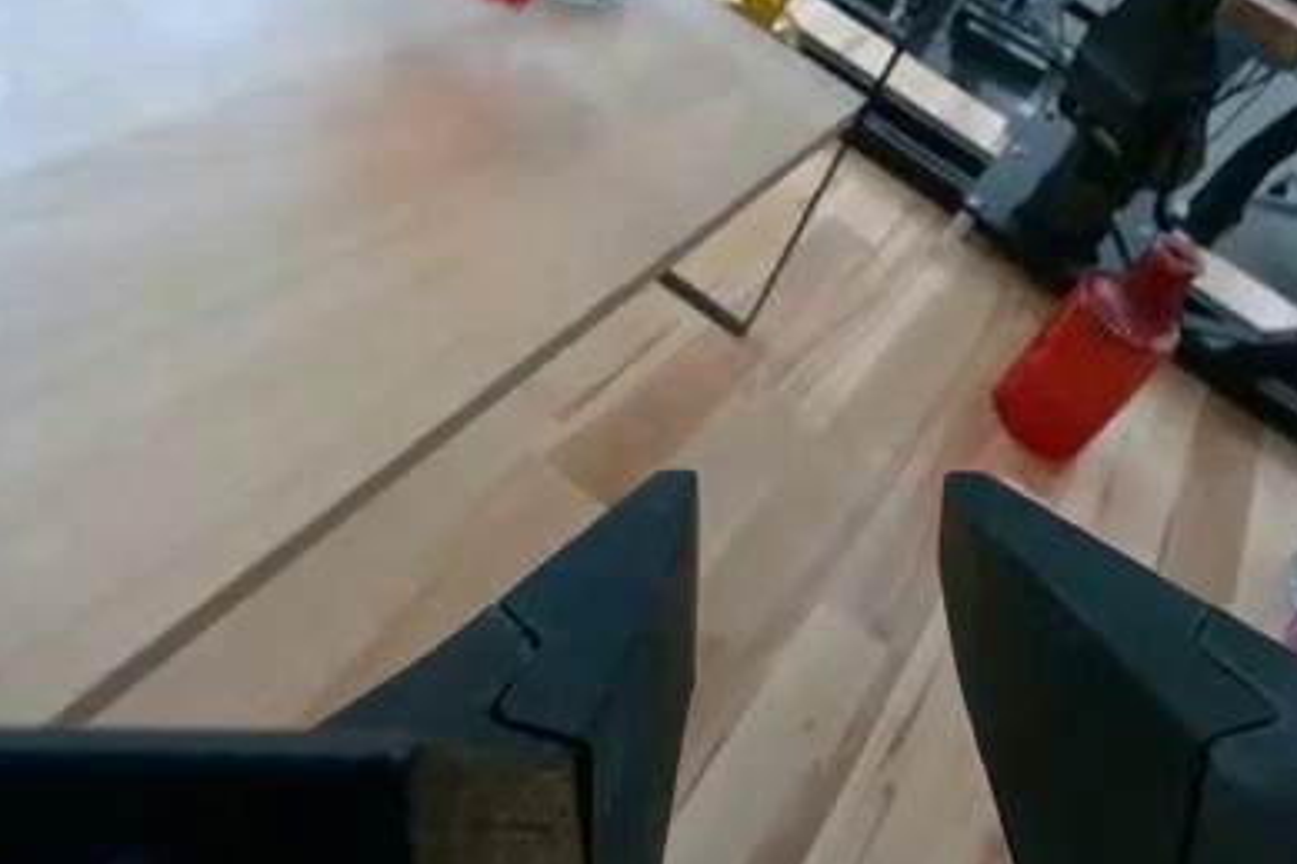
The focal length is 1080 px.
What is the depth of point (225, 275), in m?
0.265
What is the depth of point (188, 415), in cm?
23.3
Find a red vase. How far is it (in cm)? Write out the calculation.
Position in the image: (1098, 355)
Edge pixels: (1014, 438), (1191, 248)
Span in pixels = sqrt((1191 - 1014)**2 + (438 - 248)**2) = 260 px
Actual span ~ 13.4 cm
Distance from the camera = focal length * actual span / span in pixels = 1080 * 13.4 / 260 = 55.7 cm
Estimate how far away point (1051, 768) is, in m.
0.079
